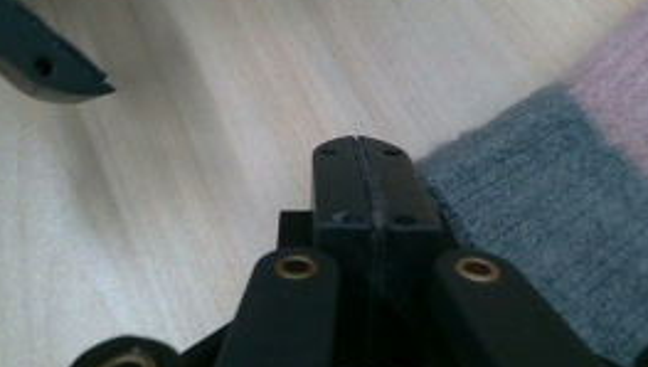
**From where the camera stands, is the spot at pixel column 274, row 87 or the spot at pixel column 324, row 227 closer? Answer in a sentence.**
Comparing the spot at pixel column 274, row 87 with the spot at pixel column 324, row 227, the nearer to the camera is the spot at pixel column 324, row 227.

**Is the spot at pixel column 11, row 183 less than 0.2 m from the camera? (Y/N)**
Y

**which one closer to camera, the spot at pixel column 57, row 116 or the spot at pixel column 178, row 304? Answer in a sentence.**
Between the spot at pixel column 57, row 116 and the spot at pixel column 178, row 304, the lens is nearest to the spot at pixel column 178, row 304.

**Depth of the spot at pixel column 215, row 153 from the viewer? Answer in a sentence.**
By my estimate, the spot at pixel column 215, row 153 is 0.129 m from the camera.

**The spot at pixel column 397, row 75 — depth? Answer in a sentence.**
Looking through the camera, the spot at pixel column 397, row 75 is about 0.132 m away.

